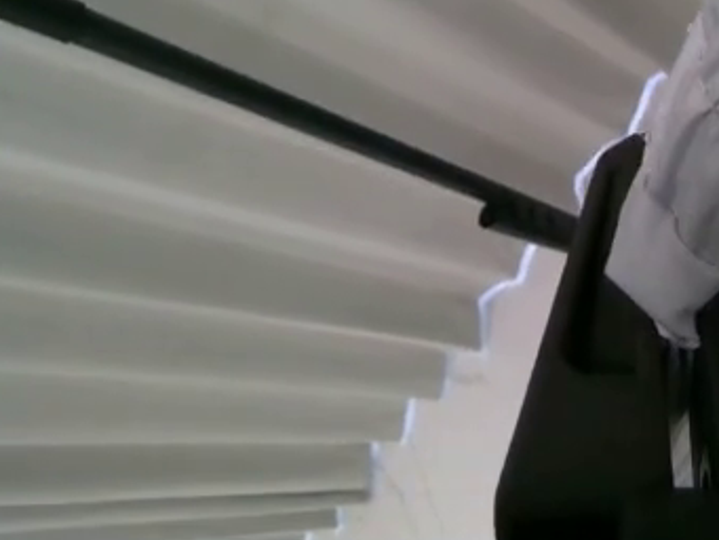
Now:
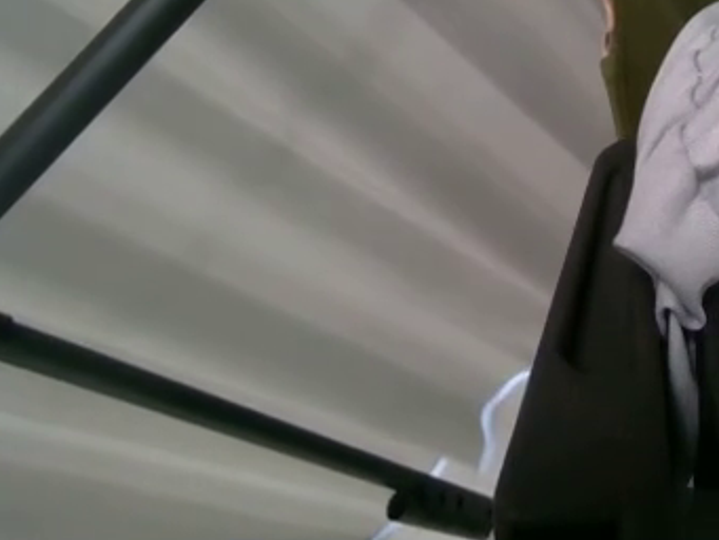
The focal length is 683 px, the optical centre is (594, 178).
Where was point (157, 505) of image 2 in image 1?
[281, 251]
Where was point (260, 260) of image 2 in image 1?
[335, 20]
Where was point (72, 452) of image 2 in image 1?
[199, 204]
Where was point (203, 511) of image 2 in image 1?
[321, 258]
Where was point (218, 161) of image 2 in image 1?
out of view
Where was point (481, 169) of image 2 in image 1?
out of view
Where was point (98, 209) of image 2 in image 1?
out of view
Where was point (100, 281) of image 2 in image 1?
[188, 43]
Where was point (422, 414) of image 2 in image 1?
[509, 174]
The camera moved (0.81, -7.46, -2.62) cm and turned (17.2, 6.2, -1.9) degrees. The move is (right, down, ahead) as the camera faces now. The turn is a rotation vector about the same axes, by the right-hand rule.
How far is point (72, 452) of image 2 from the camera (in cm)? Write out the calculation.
Match in image 1: (199, 204)
Lens distortion: too large to triangulate
Depth: about 101.7 cm
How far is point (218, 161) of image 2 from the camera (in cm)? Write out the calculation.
Match in image 1: out of view, so can't triangulate
Depth: about 97.9 cm
